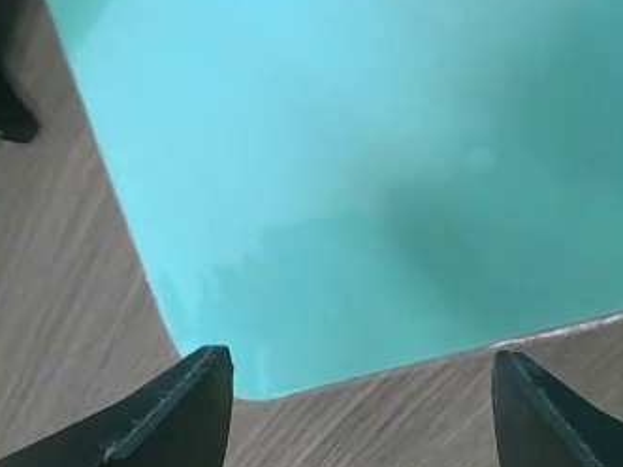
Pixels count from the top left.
Question: Quick one: depth of pixel 430,70?
Answer: 200 mm.

Question: Pixel 113,142 and pixel 87,385: distance?
Answer: 103 mm.

Question: Using depth, how far is pixel 164,164 from pixel 430,70?
Answer: 104 mm.

Question: At what distance from the camera does pixel 164,164 appear?
Answer: 260 mm.

Question: Are the camera and pixel 352,4 separated by more than 500 mm?
Answer: No.

Question: Of pixel 251,136 and pixel 87,385, which has the smaller depth?
Answer: Pixel 251,136.

